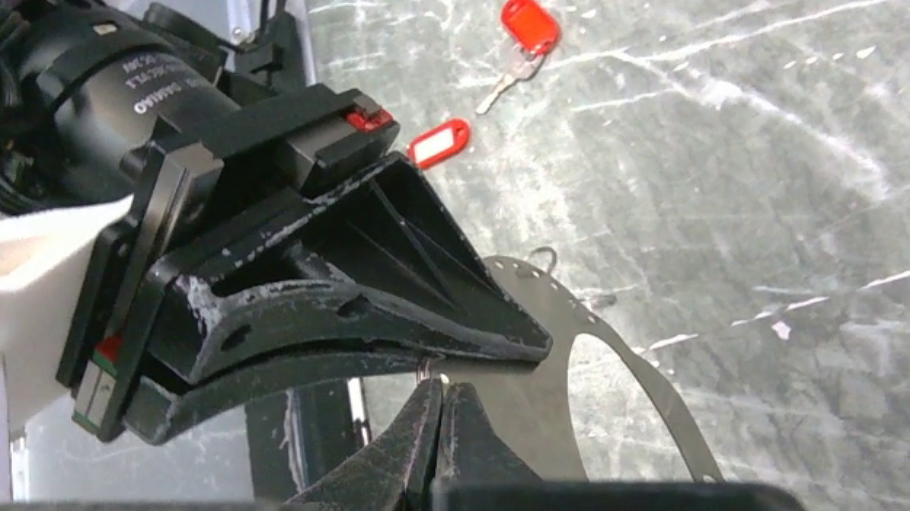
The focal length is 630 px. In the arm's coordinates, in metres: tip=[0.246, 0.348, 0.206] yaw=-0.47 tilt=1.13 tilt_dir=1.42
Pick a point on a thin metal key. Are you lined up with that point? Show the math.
Thin metal key: pixel (523, 64)
Going straight down, the gripper lands at: (684, 407)
Error right in the image ~ -0.081 m
Error up in the image ~ 0.204 m
Image right, in the arm's axes = (cos(yaw), sin(yaw)) = (cos(-0.47), sin(-0.47)) = (0.892, -0.453)
Image up, in the arm's axes = (-sin(yaw), cos(yaw)) = (0.453, 0.892)
Move = error right * image right + error up * image up = -0.081 * (0.892, -0.453) + 0.204 * (0.453, 0.892) = (0.020, 0.219) m
Target = tip + move = (0.246, 0.348) + (0.020, 0.219) = (0.266, 0.567) m
Length of the move = sqrt(0.020**2 + 0.219**2) = 0.220 m
Lined up (within 0.02 m)? 0.220 >= 0.02, so no
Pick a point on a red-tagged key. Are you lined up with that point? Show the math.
Red-tagged key: pixel (446, 137)
Going straight down, the gripper lands at: (684, 407)
Error right in the image ~ -0.137 m
Error up in the image ~ 0.171 m
Image right, in the arm's axes = (cos(yaw), sin(yaw)) = (cos(-0.47), sin(-0.47)) = (0.892, -0.453)
Image up, in the arm's axes = (-sin(yaw), cos(yaw)) = (0.453, 0.892)
Move = error right * image right + error up * image up = -0.137 * (0.892, -0.453) + 0.171 * (0.453, 0.892) = (-0.045, 0.215) m
Target = tip + move = (0.246, 0.348) + (-0.045, 0.215) = (0.201, 0.563) m
Length of the move = sqrt((-0.045)**2 + 0.215**2) = 0.220 m
Lined up (within 0.02 m)? 0.220 >= 0.02, so no
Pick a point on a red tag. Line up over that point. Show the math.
Red tag: pixel (527, 21)
Going straight down, the gripper lands at: (684, 407)
Error right in the image ~ -0.076 m
Error up in the image ~ 0.229 m
Image right, in the arm's axes = (cos(yaw), sin(yaw)) = (cos(-0.47), sin(-0.47)) = (0.892, -0.453)
Image up, in the arm's axes = (-sin(yaw), cos(yaw)) = (0.453, 0.892)
Move = error right * image right + error up * image up = -0.076 * (0.892, -0.453) + 0.229 * (0.453, 0.892) = (0.036, 0.239) m
Target = tip + move = (0.246, 0.348) + (0.036, 0.239) = (0.282, 0.587) m
Length of the move = sqrt(0.036**2 + 0.239**2) = 0.242 m
Lined up before the move (within 0.02 m)? 0.242 >= 0.02, so no
